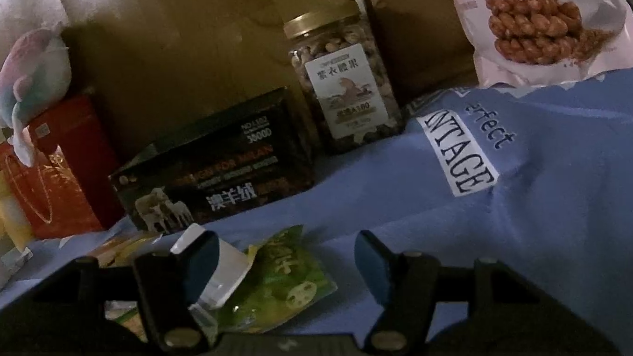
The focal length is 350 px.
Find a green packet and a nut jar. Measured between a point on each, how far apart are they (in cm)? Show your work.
Green packet: at (285, 280), depth ≈ 18.6 cm
Nut jar: at (334, 54), depth ≈ 33.3 cm
Offset in the image plane ≈ 17.6 cm
Depth offset = 33.3 - 18.6 = 14.7 cm
Distance = √(offset in the image plane² + depth offset²) = √(17.6² + 14.7²) = 22.9 cm
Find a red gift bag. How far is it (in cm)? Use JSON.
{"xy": [65, 195], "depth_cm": 43.5}
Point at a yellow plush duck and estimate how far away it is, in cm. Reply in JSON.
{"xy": [8, 219], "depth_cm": 49.1}
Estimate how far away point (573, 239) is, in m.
0.12
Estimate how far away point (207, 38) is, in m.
0.44
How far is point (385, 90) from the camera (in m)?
0.34
